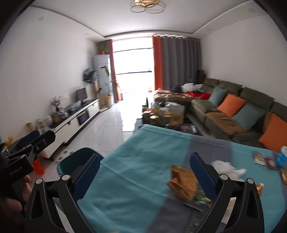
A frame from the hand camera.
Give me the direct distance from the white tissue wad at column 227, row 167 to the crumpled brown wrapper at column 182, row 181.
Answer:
4.6 inches
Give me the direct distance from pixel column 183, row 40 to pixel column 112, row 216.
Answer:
164.6 inches
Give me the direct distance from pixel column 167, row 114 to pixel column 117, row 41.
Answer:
144.8 inches
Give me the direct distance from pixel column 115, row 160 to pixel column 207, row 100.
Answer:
93.3 inches
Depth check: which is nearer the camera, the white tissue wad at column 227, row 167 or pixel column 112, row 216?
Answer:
pixel column 112, row 216
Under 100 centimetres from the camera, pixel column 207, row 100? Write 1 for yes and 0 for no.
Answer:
0
